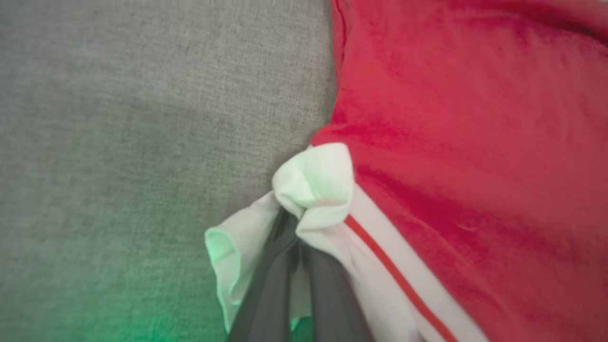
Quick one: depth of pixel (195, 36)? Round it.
approx. 0.09 meters
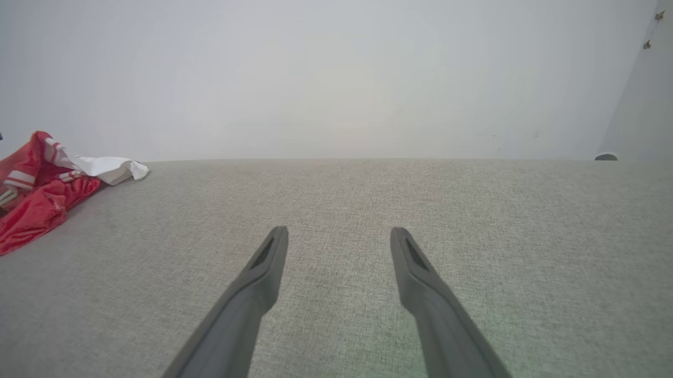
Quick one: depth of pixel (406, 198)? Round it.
approx. 0.22 meters
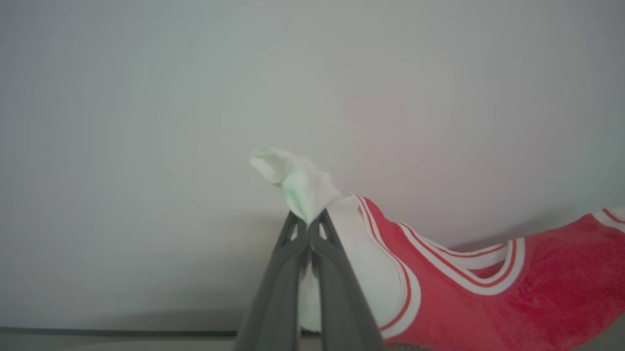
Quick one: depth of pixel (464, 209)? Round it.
approx. 0.23 meters
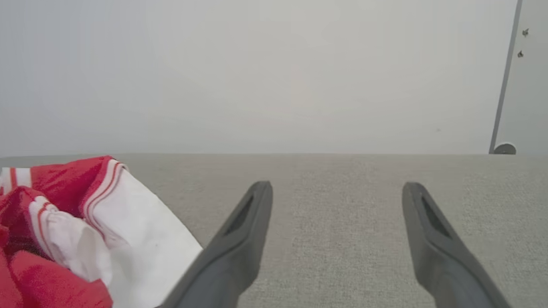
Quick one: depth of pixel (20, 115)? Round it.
approx. 0.74 meters
